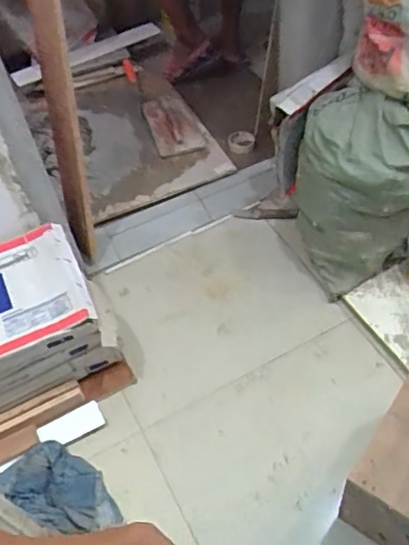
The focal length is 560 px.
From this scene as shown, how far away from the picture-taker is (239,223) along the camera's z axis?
1.703 metres

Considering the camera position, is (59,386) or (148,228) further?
(148,228)

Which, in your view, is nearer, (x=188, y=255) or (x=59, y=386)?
(x=59, y=386)

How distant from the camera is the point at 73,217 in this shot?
155.5 centimetres

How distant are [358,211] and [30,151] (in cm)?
77.8

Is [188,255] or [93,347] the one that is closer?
[93,347]

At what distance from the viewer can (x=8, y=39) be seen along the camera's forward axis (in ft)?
6.905

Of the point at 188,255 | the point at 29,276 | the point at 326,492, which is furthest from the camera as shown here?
the point at 188,255

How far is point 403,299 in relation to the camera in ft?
4.607

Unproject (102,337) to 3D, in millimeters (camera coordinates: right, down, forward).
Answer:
(-228, 145, 1246)

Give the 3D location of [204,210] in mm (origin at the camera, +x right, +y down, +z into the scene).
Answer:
(-1, -188, 1713)

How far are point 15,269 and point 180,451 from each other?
0.569 meters

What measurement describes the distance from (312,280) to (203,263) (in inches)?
12.47

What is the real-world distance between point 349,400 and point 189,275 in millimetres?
548

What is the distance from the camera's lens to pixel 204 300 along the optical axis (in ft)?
4.938

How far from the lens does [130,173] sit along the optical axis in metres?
1.795

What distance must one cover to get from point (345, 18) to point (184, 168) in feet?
2.250

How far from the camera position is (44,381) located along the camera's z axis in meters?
1.329

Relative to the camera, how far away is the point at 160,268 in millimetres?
1574

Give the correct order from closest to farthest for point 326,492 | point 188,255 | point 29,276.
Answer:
point 326,492, point 29,276, point 188,255

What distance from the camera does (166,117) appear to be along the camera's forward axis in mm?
1911

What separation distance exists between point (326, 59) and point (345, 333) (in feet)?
2.369

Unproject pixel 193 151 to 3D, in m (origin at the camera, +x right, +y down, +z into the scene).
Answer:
(-0.035, -0.391, 1.822)
